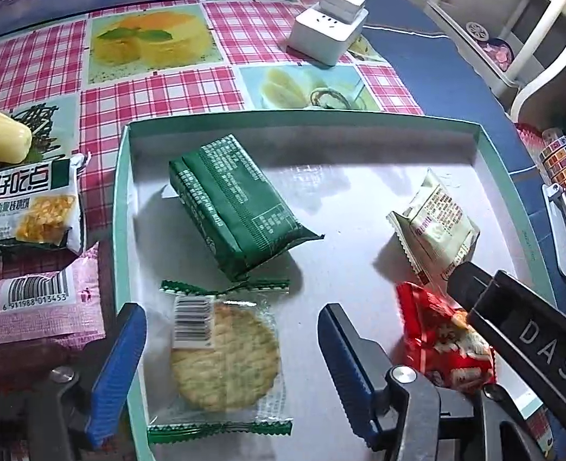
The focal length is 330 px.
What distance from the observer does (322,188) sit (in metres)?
0.21

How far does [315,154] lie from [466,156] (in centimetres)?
15.6

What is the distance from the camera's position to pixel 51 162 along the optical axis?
14.7 cm

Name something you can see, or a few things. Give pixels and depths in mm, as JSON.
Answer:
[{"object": "round cracker", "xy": [225, 356], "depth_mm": 135}]

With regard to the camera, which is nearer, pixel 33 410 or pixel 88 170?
pixel 33 410

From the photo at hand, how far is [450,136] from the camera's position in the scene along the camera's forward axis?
0.25m

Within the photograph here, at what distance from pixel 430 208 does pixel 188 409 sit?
0.18 m

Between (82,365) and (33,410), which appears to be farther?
(82,365)

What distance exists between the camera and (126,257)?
0.15 metres

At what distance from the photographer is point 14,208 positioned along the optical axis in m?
0.13

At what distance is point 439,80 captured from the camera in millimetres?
320

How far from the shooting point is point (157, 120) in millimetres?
170

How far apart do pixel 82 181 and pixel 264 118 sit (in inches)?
4.70

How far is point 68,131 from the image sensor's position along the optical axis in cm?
18.7

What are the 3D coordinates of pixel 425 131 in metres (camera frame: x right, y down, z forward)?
(0.117, -0.077, 0.242)

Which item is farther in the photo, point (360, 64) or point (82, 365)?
point (360, 64)

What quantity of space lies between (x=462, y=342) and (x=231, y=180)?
0.480 ft

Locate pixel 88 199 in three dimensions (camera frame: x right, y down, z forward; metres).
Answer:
(-0.114, -0.018, 0.172)
